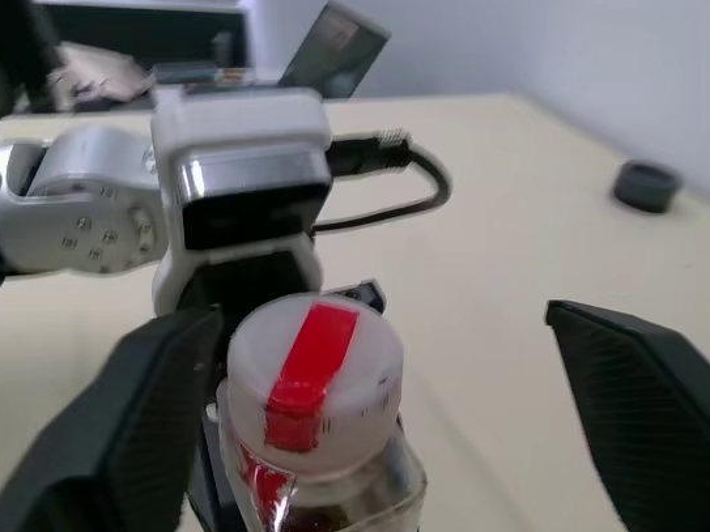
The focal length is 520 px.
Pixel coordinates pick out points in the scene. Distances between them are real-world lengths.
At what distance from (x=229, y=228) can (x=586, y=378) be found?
0.096 meters

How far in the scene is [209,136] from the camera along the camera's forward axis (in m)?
0.132

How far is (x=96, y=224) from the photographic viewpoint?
222 millimetres

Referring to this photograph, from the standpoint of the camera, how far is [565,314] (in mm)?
101

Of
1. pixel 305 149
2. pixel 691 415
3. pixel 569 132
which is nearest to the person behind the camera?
pixel 691 415

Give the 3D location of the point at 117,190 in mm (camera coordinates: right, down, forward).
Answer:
(-102, -32, 216)

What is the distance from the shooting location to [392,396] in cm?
10.8

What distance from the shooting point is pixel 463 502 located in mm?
281

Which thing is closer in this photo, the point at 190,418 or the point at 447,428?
the point at 190,418

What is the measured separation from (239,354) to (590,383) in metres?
0.068

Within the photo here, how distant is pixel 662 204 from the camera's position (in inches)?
23.26

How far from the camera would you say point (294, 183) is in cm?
13.7

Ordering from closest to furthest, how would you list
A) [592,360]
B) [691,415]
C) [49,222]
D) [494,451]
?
1. [691,415]
2. [592,360]
3. [49,222]
4. [494,451]

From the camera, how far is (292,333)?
0.114 meters

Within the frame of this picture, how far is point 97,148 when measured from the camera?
0.717ft

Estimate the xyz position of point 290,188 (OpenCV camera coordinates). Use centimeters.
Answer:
(-1.7, -2.1, 13.7)

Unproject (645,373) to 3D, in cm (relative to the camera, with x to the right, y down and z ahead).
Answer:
(4.2, 1.6, 7.6)

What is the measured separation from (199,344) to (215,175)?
0.188 feet

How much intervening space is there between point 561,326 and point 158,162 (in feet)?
0.344

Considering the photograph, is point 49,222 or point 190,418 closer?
point 190,418

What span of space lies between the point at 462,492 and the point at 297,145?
0.227 metres

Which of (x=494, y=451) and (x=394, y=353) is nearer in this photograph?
(x=394, y=353)
